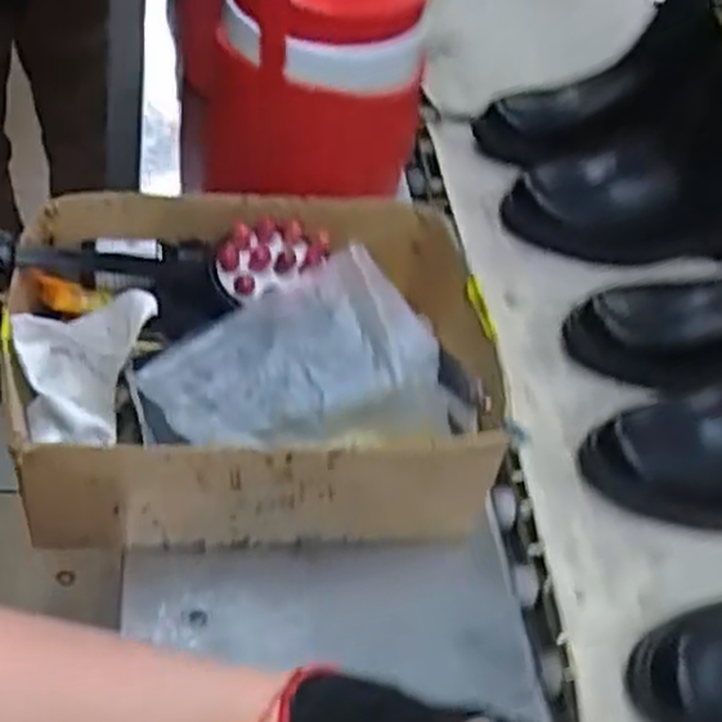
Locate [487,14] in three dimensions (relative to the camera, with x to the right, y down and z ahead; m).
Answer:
(0.141, -0.398, 1.138)

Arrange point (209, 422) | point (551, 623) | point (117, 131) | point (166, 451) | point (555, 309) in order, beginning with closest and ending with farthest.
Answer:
point (166, 451), point (209, 422), point (551, 623), point (555, 309), point (117, 131)

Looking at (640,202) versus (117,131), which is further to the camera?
(117,131)

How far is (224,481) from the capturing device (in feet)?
1.649

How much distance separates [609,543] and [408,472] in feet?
0.636

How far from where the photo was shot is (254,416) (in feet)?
1.738

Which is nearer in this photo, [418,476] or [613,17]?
[418,476]

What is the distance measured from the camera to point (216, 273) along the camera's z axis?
1.905 feet

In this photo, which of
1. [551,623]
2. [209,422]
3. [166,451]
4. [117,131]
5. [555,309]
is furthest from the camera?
[117,131]

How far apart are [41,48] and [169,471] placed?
849mm

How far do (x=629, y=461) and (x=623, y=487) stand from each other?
0.059ft

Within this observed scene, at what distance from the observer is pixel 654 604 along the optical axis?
2.048 ft

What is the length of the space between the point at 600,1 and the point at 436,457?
89.1cm

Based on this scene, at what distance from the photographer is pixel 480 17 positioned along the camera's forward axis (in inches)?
44.51

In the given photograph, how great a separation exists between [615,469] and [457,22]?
611 millimetres

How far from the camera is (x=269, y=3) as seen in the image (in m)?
0.561

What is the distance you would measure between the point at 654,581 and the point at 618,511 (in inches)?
2.08

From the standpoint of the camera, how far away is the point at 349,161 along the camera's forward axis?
0.659m

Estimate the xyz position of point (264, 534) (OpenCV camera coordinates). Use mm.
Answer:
(-57, 101, 555)

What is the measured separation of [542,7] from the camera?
1.190m

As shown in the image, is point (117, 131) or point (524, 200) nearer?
point (524, 200)

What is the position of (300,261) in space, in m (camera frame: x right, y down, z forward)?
(-0.038, -0.061, 0.595)

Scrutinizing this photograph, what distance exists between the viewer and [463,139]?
37.20 inches
